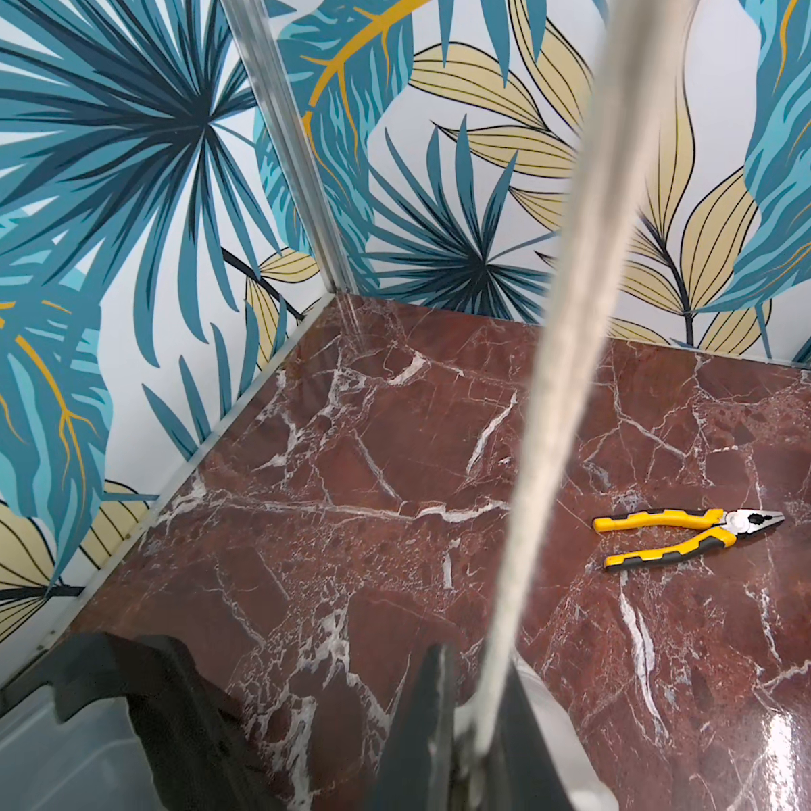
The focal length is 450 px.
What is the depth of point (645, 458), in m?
0.508
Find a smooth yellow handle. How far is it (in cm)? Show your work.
Pixel: (651, 516)
Edges: (593, 522), (723, 517)
Size in the image = √((723 − 593)² + (522 − 517)²) = 130 px
Actual size ≈ 12.4 cm
Distance from the camera = focal length × actual size ÷ size in the image = 450 × 12.4 ÷ 130 = 42.9 cm
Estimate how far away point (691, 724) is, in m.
0.355
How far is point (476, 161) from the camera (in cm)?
58.4
